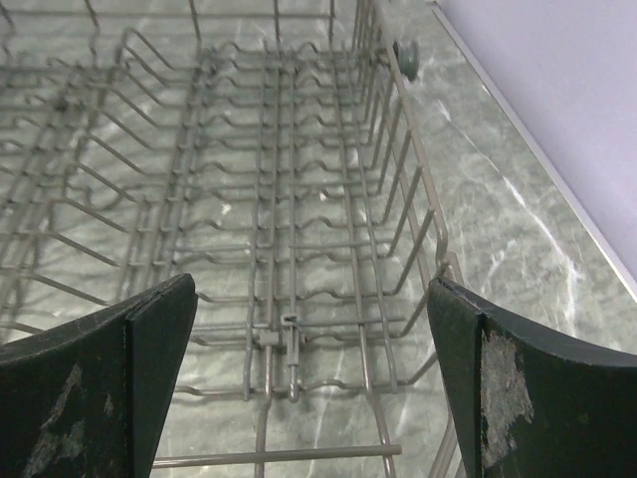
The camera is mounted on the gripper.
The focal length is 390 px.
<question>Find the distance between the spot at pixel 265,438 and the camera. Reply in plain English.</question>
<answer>Roughly 21.5 centimeters.</answer>
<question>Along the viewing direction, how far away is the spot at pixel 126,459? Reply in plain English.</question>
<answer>I'd estimate 9.7 centimeters.</answer>
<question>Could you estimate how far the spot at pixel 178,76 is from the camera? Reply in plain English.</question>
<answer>I'd estimate 39.7 centimeters.</answer>
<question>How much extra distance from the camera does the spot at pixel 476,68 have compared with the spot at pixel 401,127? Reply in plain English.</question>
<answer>Close to 7.1 centimeters.</answer>
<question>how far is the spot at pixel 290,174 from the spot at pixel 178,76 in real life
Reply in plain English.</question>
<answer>roughly 18.0 centimeters</answer>
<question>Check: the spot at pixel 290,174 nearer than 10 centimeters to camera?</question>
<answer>no</answer>
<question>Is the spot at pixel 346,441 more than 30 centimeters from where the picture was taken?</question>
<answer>no</answer>
